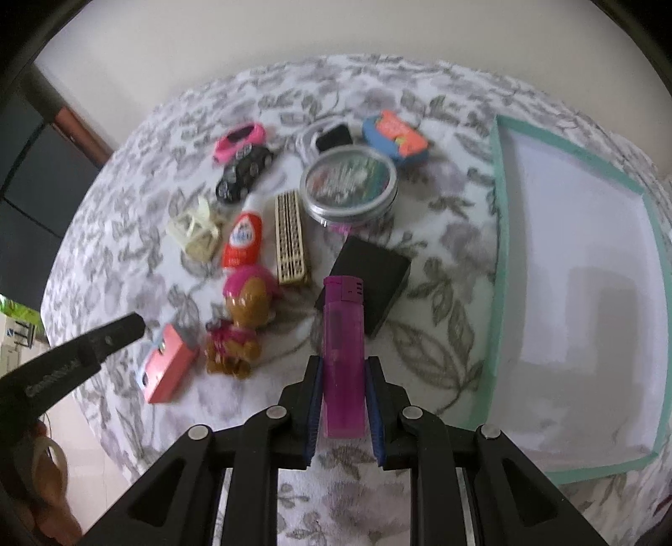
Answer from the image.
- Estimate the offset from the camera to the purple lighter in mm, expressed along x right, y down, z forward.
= (2, 54, 113)
